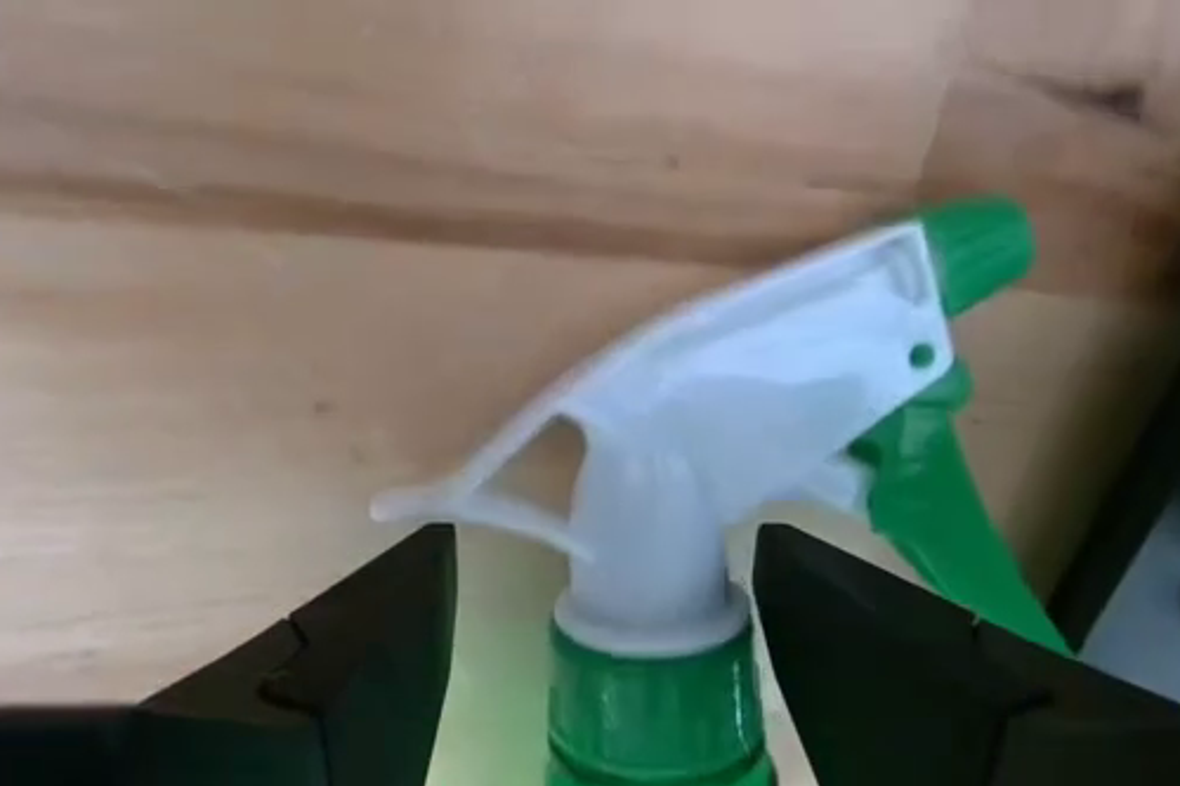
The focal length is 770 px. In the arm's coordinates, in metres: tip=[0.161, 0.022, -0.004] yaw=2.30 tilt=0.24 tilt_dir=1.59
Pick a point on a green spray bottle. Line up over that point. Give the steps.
Green spray bottle: pixel (659, 706)
Where the gripper would land: (612, 565)
Error right in the image ~ 0.002 m
Error up in the image ~ -0.007 m
Image right, in the arm's axes = (cos(yaw), sin(yaw)) = (cos(2.30), sin(2.30)) = (-0.666, 0.746)
Image up, in the arm's axes = (-sin(yaw), cos(yaw)) = (-0.746, -0.666)
Move = error right * image right + error up * image up = 0.002 * (-0.666, 0.746) + (-0.007) * (-0.746, -0.666) = (0.004, 0.006) m
Goal = tip + move = (0.161, 0.022) + (0.004, 0.006) = (0.165, 0.028) m
Length of the move = sqrt(0.004**2 + 0.006**2) = 0.007 m
Lined up to begin with (within 0.02 m)? 0.007 < 0.02, so yes
